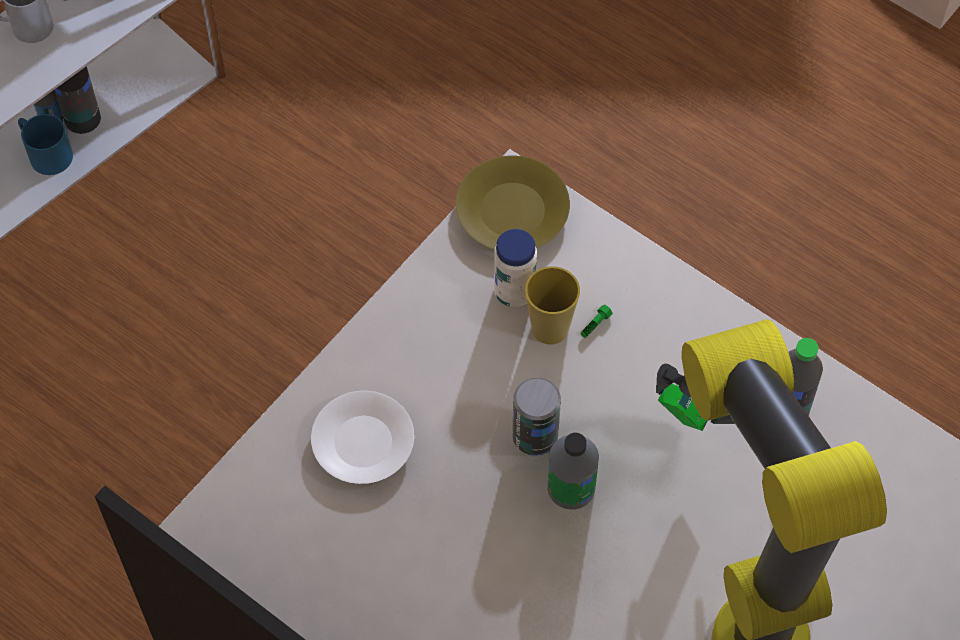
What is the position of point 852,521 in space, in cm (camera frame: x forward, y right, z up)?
(222.5, 41.2, -22.3)

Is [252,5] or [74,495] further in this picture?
[252,5]

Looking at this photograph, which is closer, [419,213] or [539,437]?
[539,437]

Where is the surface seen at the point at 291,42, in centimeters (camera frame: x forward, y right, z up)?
(433.6, -40.6, 59.8)

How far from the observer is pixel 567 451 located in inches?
107.30

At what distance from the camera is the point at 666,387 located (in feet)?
8.87

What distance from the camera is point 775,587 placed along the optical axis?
245.9 cm

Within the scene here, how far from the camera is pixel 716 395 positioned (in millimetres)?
2416

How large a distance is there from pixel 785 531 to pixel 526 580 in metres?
0.61

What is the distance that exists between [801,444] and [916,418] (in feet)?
2.22

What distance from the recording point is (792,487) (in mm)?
2216

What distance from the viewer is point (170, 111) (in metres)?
4.24

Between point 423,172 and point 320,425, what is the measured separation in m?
1.37

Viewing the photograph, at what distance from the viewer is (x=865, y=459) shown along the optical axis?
223.2 centimetres

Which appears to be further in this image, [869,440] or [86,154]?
[86,154]

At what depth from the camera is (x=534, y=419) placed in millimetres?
2774

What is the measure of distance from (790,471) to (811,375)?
0.56 metres
